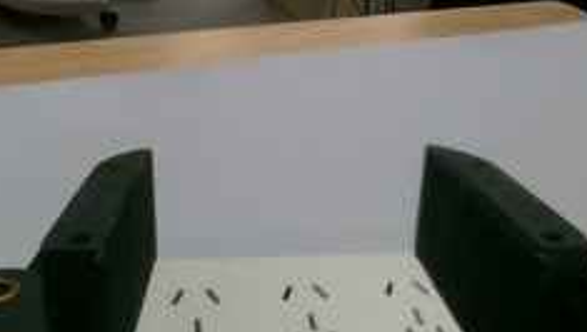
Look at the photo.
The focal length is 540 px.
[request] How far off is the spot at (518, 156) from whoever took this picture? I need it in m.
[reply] 0.378 m.
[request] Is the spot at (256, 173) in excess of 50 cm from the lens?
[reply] No.
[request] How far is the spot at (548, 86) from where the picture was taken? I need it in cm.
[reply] 47.3 cm.
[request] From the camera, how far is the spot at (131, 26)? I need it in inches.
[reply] 66.2 in.
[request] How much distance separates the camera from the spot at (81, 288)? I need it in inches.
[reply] 2.7 in.
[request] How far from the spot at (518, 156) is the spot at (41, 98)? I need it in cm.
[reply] 31.7 cm.
